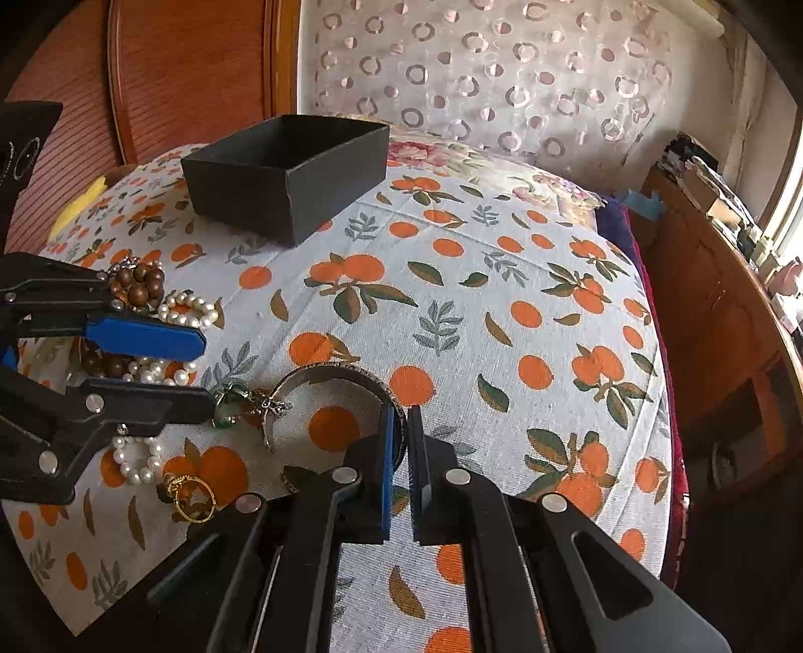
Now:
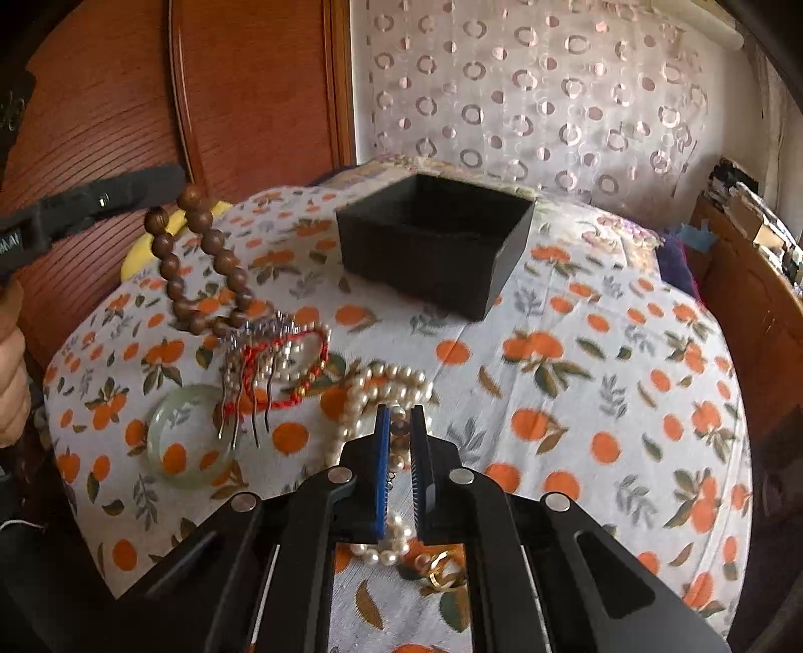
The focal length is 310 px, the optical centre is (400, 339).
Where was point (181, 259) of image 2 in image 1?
[84, 222]
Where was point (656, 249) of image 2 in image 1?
[596, 209]
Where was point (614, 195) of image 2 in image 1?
[559, 158]
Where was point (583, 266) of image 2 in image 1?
[454, 196]
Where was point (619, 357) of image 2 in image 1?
[465, 283]
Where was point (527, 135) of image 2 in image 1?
[472, 96]
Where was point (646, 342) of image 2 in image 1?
[515, 271]
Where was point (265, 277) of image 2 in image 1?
[136, 228]
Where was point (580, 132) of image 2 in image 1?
[528, 95]
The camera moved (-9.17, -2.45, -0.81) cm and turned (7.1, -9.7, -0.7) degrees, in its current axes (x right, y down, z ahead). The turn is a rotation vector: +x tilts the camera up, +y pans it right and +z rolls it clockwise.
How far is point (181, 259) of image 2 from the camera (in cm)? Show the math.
In image 1: (84, 222)
Lens distortion: too large to triangulate
Depth by eye ≈ 30.3 cm
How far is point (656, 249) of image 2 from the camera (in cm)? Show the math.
In image 1: (596, 209)
Lens distortion: too large to triangulate
Depth by eye ≈ 86.5 cm
